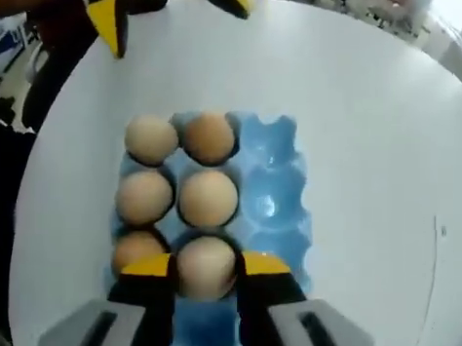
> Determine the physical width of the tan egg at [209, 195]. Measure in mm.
The real width of the tan egg at [209, 195] is roughly 37 mm.
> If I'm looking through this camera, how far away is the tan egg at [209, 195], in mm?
The tan egg at [209, 195] lies at roughly 123 mm from the camera.
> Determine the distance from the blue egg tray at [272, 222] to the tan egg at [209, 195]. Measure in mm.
The distance of the blue egg tray at [272, 222] from the tan egg at [209, 195] is about 51 mm.
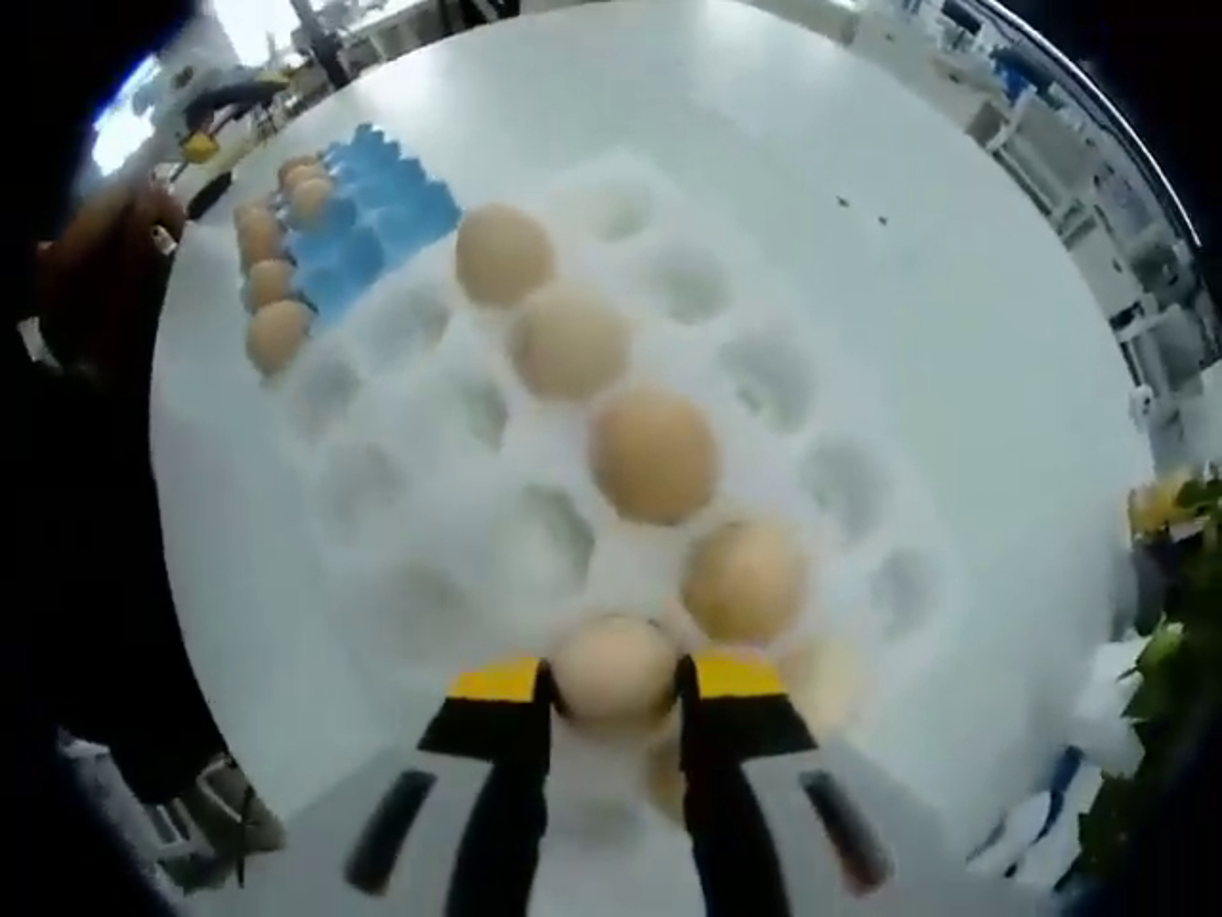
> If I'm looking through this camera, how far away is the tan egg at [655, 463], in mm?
The tan egg at [655, 463] lies at roughly 122 mm from the camera.
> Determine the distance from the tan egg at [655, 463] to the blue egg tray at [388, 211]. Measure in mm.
The distance of the tan egg at [655, 463] from the blue egg tray at [388, 211] is about 203 mm.
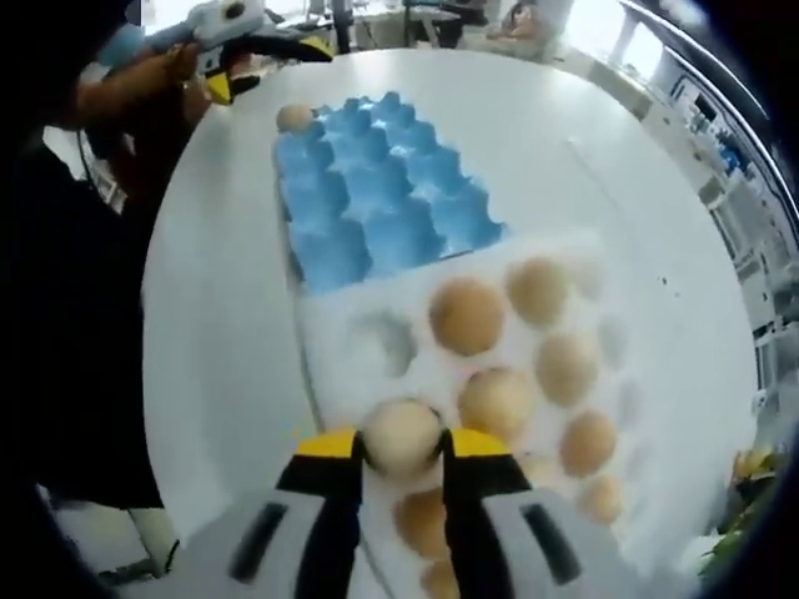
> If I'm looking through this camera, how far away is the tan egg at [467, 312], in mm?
The tan egg at [467, 312] lies at roughly 132 mm from the camera.
